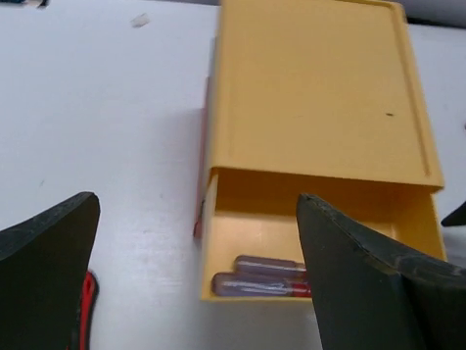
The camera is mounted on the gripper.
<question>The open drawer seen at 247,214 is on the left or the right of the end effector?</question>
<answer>right</answer>
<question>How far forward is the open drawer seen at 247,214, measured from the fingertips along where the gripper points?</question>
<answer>roughly 98 millimetres</answer>
